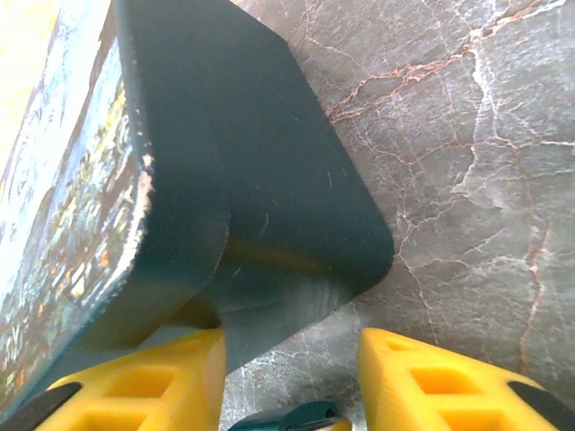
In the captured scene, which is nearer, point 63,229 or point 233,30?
point 63,229

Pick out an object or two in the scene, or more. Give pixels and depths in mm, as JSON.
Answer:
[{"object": "tin box", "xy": [243, 171], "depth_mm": 66}, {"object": "padlock", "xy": [292, 417], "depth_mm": 91}]

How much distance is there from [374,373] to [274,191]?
0.153ft

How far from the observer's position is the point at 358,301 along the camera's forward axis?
10.7cm

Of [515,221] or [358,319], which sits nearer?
[515,221]

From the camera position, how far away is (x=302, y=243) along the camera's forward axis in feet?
0.238

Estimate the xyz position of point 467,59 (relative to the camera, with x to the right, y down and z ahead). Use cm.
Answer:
(4.8, -4.2, 9.5)

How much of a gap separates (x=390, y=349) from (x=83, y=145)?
0.080 meters

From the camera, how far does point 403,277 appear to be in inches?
3.86

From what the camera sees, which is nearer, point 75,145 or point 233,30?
point 75,145

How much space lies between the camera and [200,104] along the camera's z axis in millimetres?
69

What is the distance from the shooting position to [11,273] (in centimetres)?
11.1

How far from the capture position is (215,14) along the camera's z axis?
10.7 cm

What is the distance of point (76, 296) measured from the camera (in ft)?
0.204

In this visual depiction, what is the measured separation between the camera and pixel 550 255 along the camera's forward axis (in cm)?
7.5

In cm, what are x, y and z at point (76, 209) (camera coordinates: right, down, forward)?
(-4.3, -0.1, 7.0)

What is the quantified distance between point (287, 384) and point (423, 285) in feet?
0.199

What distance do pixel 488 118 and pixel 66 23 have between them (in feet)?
0.422
